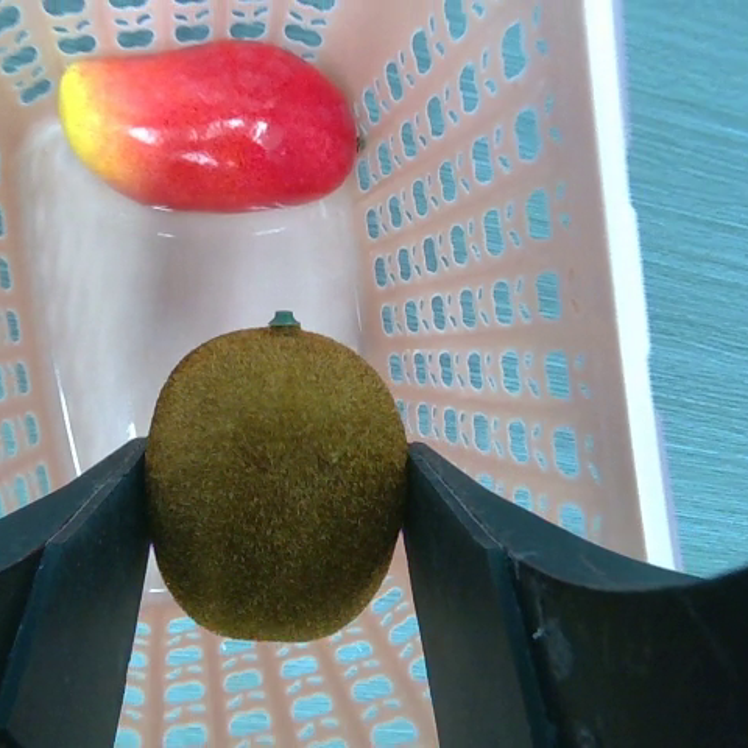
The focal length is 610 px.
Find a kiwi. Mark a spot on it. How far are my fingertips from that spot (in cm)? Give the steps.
Where the fingertips would meet: at (277, 454), depth ≈ 14.9 cm
Kiwi: at (279, 448), depth ≈ 11.4 cm
Ahead = object depth - fingertip depth = 11.4 - 14.9 = -3.5 cm
Right of the fingertips ≈ 0.1 cm
Down from the fingertips ≈ -0.5 cm
Total distance = √(ahead² + right² + down²) = √((-3.5)² + 0.1² + (-0.5)²) = 3.5 cm
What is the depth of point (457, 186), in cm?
20.8
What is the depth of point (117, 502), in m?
0.113
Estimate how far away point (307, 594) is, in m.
0.116
